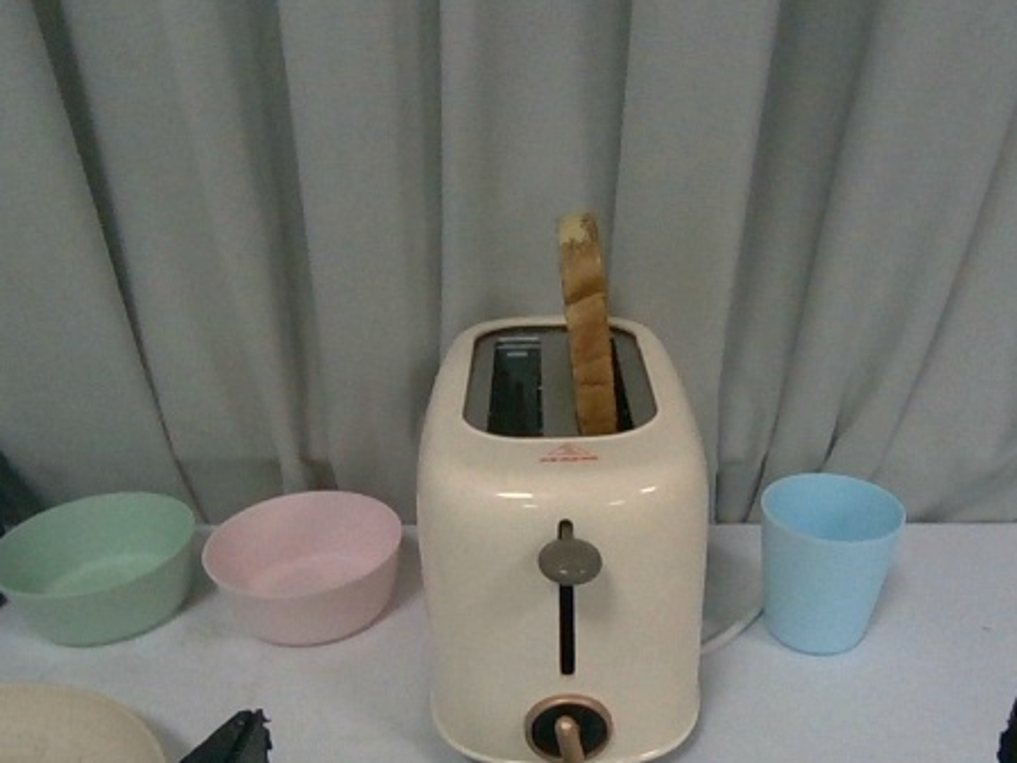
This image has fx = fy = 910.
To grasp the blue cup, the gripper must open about 2.5 inches.
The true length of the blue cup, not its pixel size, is 4.0 inches.
